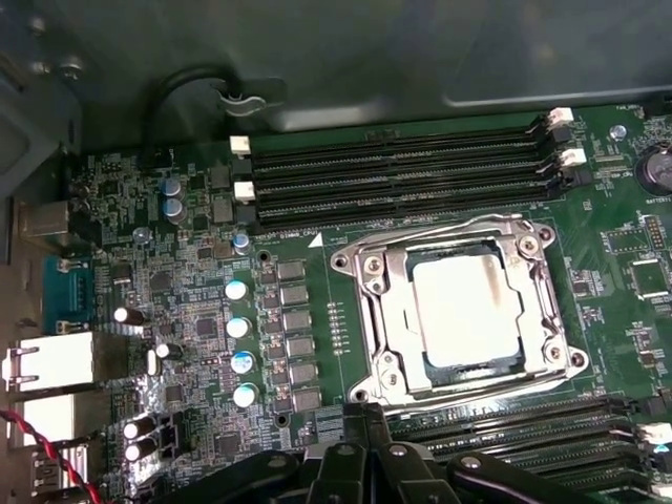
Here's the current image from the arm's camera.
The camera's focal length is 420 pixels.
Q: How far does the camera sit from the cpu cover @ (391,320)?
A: Approximately 6.6 inches.
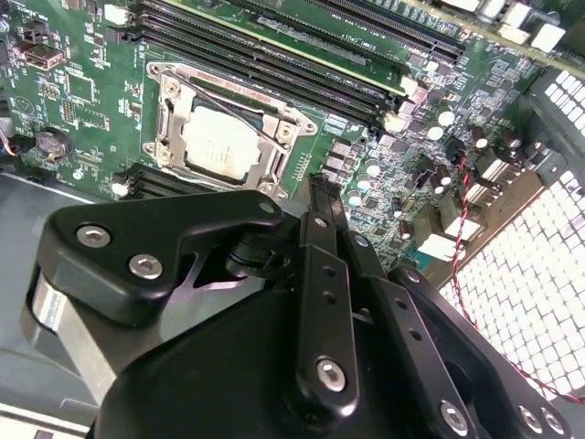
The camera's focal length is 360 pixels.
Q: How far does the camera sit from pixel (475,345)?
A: Approximately 3.8 inches.
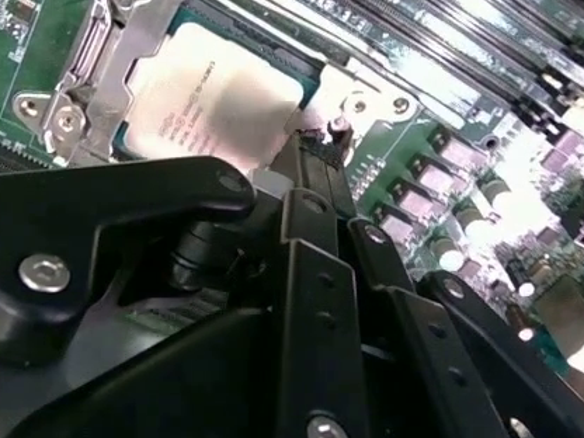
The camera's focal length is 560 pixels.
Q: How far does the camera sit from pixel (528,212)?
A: Approximately 7.4 inches.
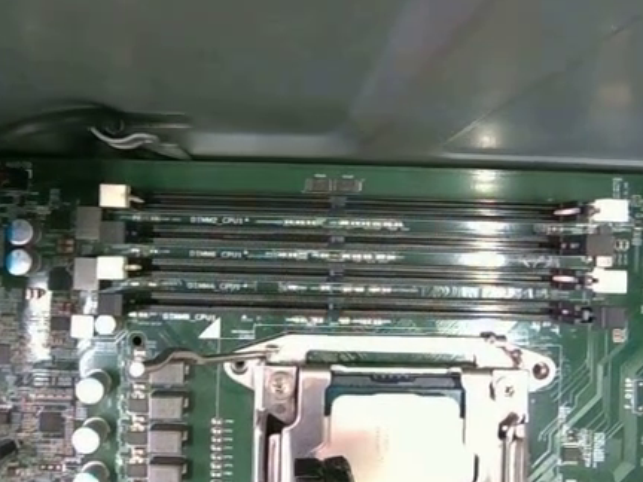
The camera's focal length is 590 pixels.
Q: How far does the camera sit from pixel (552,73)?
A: Approximately 4.0 inches.
